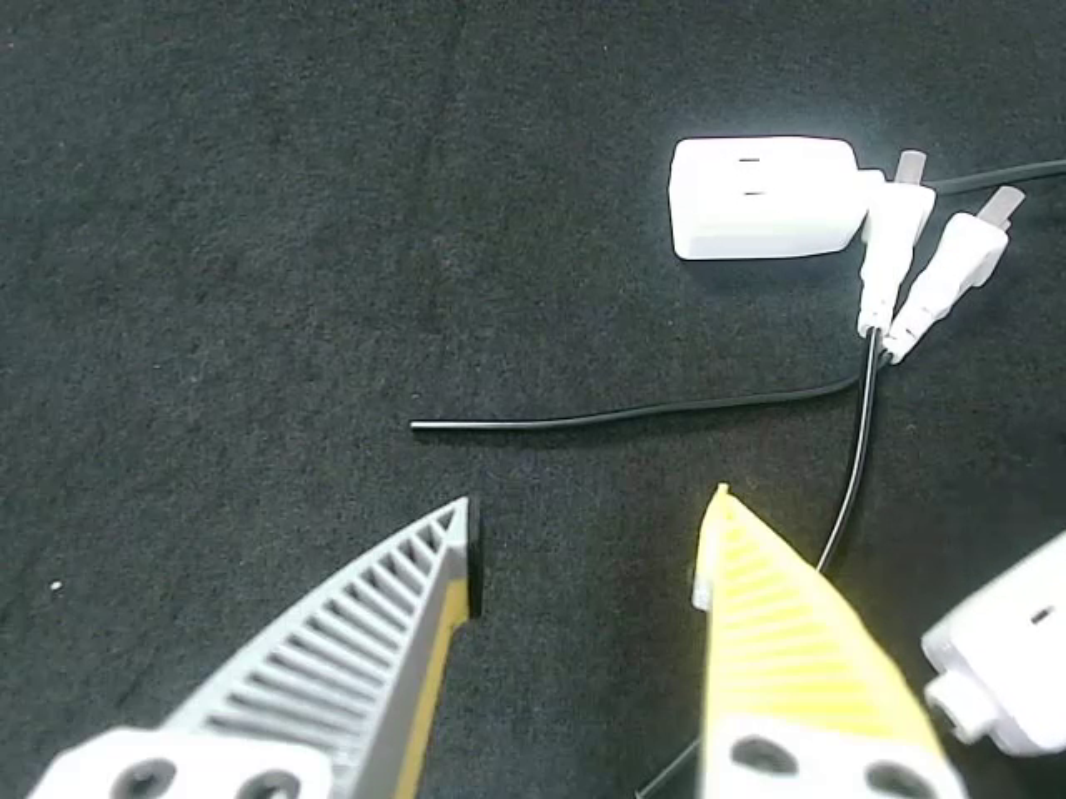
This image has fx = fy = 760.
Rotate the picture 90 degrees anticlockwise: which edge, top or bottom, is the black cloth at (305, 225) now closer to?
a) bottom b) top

a) bottom

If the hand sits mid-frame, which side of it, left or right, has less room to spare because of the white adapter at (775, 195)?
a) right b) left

a) right

